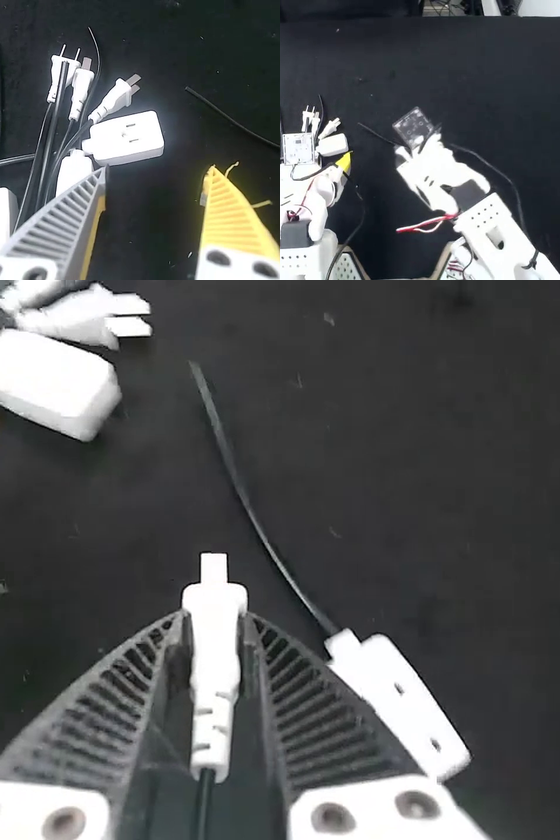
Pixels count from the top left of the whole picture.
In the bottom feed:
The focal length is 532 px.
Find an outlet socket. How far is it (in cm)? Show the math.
Location: (399, 704)
Edges: (341, 633), (463, 768)
Size in pixels = √((463 − 341)² + (768 − 633)²) = 182 px
Physical size ≈ 6.5 cm
Depth = focal length × physical size / size in pixels = 532 × 6.5 / 182 = 19.0 cm
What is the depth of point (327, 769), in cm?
8.4
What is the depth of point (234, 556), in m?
0.21
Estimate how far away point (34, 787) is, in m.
0.08
